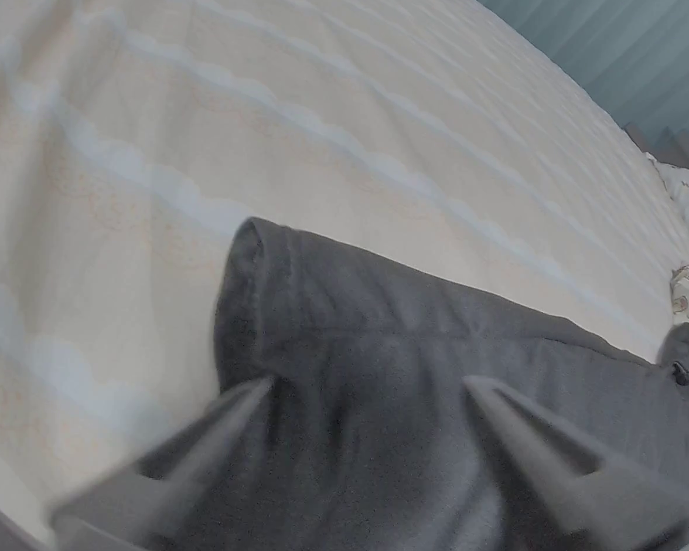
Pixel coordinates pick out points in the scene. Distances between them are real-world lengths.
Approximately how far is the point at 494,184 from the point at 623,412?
204 millimetres

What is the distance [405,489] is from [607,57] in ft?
5.330

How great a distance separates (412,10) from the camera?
1.037ft

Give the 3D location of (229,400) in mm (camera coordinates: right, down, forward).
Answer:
(-36, 39, 90)

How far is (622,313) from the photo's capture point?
0.225 m

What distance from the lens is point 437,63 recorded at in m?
0.263

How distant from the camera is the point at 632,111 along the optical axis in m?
0.959

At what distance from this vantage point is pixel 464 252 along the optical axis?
16.4 cm

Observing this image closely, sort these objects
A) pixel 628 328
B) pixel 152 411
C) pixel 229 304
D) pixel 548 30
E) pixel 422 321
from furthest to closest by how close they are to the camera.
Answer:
pixel 548 30
pixel 628 328
pixel 422 321
pixel 229 304
pixel 152 411

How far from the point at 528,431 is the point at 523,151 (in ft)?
0.927

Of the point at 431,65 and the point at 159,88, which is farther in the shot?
the point at 431,65

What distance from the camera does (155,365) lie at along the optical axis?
9.0cm

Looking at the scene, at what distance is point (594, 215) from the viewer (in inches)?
11.06

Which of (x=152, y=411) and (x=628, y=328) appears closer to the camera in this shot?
(x=152, y=411)

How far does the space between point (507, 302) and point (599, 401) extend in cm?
10.8

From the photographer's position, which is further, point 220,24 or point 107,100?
point 220,24

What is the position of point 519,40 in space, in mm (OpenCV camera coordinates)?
(481, -638, 600)

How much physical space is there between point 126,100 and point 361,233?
13.3cm

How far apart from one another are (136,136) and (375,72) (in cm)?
17.9

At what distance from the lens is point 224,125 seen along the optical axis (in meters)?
0.132

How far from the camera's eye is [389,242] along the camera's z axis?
5.72 inches

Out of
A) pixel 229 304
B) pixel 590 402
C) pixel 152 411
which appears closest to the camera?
pixel 152 411

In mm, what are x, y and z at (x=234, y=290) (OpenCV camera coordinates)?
(-40, 6, 107)
